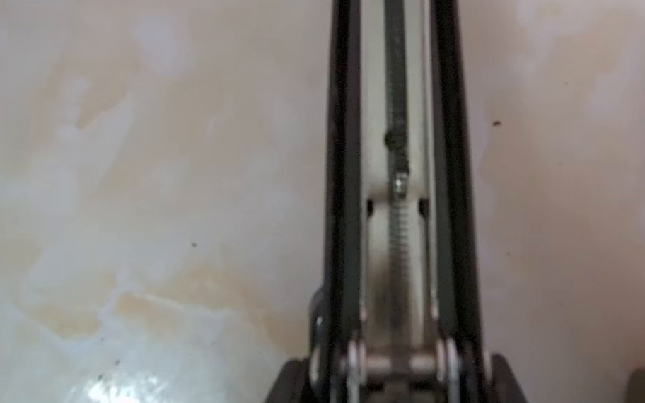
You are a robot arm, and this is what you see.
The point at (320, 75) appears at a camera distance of 4.6 inches.
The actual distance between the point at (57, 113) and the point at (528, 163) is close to 4.5 inches.
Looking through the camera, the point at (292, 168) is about 4.6 inches away.
